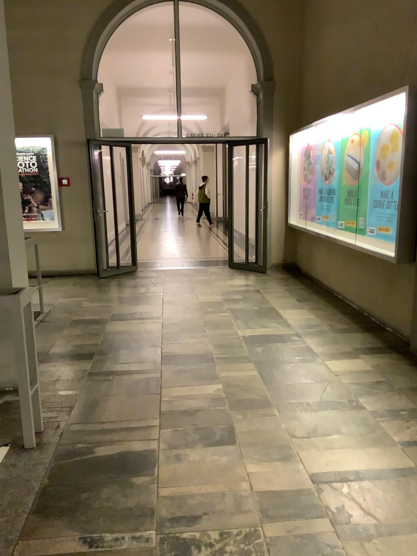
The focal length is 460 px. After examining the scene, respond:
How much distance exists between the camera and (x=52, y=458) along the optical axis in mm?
2490

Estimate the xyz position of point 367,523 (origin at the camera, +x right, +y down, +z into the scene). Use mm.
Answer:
(689, 1087, 1985)

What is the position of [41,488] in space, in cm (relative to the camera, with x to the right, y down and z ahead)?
(-81, 106, 224)

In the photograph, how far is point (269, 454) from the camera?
8.19 feet

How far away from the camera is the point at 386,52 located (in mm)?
4250

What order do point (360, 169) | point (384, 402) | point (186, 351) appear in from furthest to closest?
point (360, 169), point (186, 351), point (384, 402)

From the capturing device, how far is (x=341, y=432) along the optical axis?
8.85 ft

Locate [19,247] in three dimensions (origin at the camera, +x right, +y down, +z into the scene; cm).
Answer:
(-135, -17, 330)

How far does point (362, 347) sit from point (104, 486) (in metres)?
2.65

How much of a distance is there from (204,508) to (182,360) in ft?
5.89

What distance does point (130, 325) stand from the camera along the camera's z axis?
4.77m

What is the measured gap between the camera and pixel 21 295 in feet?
8.76

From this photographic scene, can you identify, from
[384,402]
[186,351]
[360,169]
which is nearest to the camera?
[384,402]

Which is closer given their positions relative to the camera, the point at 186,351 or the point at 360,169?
the point at 186,351

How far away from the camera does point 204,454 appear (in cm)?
251

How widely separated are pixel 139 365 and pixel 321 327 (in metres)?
1.92

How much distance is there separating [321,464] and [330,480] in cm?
12

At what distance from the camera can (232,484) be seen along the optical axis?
226 centimetres

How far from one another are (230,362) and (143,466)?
1.50 m

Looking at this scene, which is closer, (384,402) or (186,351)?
(384,402)

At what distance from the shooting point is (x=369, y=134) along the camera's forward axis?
4551 mm

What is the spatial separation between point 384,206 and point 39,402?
11.5 feet
